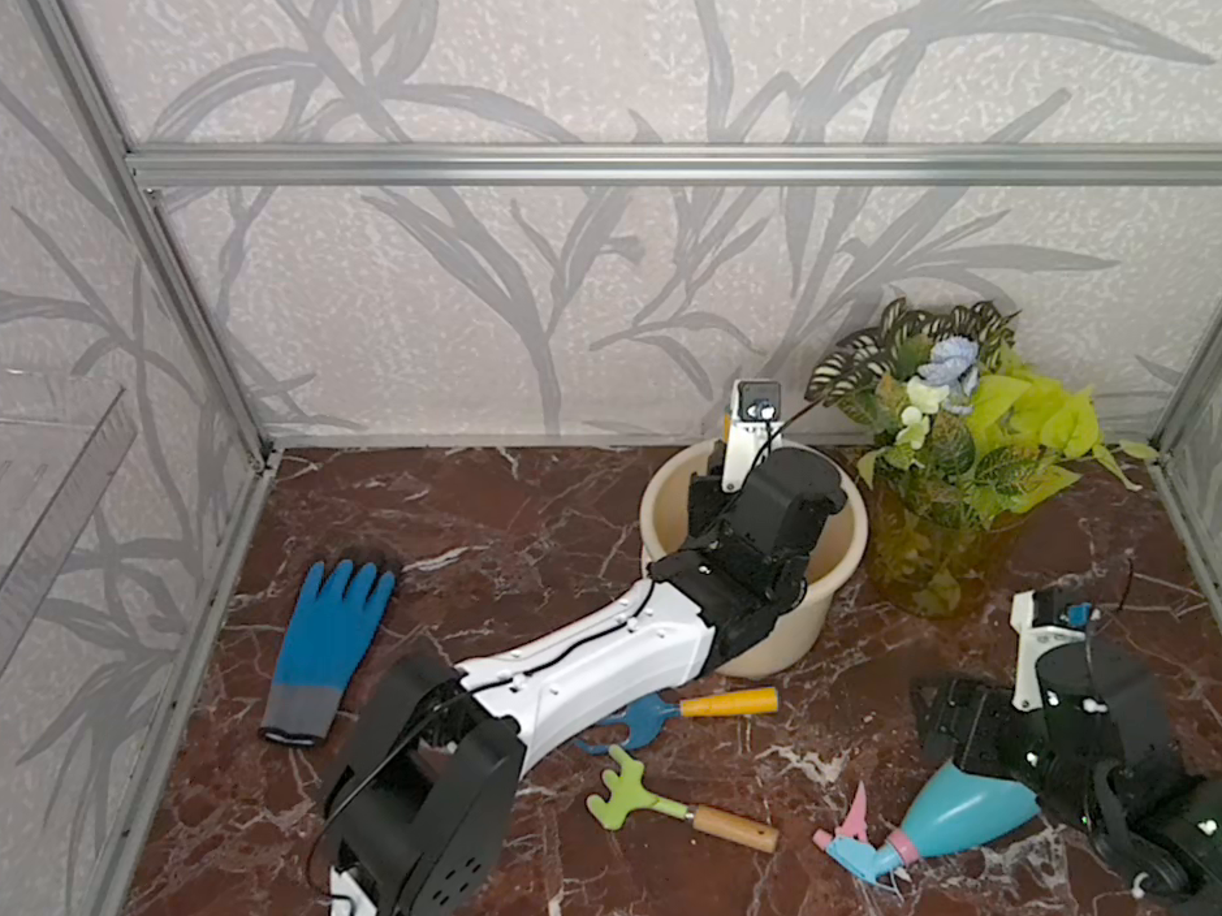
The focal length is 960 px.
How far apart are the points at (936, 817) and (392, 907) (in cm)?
53.5
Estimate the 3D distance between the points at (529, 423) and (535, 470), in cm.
7.9
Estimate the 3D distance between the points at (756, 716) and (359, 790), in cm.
52.2
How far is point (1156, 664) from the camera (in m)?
1.027
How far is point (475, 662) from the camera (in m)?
0.549
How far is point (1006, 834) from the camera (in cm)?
86.9
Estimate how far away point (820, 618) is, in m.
0.991
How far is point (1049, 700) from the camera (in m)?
0.596
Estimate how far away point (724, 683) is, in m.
1.010
